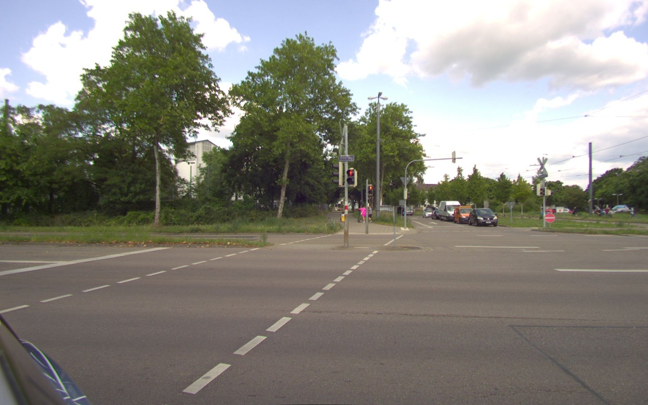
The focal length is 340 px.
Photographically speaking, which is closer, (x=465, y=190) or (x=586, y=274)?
(x=586, y=274)

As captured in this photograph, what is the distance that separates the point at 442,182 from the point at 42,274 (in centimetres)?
5612

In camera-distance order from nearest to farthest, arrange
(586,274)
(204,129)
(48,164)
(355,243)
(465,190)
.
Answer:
(586,274), (355,243), (204,129), (48,164), (465,190)

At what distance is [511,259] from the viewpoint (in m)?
9.26

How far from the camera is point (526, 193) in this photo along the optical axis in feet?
162

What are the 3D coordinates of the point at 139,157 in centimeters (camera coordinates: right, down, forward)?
(-1803, -426, 3377)

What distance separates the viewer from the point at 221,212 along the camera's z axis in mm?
28210

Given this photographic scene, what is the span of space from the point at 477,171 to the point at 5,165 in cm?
4651

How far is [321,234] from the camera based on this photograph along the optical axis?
20.1 meters

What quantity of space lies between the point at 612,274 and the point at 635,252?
528cm

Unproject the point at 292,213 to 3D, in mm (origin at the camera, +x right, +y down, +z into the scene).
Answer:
(-2662, 1215, 33667)

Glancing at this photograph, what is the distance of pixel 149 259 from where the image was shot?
9525mm

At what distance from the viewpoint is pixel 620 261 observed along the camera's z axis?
890 cm

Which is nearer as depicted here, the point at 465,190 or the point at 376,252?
the point at 376,252

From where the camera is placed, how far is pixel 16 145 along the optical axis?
82.4 feet

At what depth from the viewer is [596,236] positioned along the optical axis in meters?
18.2

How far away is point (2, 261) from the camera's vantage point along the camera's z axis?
9.40 meters

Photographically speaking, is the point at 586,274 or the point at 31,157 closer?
the point at 586,274

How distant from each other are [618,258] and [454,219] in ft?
99.1

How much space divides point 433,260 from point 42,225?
30.3 meters

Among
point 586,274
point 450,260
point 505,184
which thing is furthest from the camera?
point 505,184

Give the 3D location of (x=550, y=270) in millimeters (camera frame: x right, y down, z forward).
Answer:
(5227, 1514, 7592)

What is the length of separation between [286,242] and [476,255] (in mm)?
7835
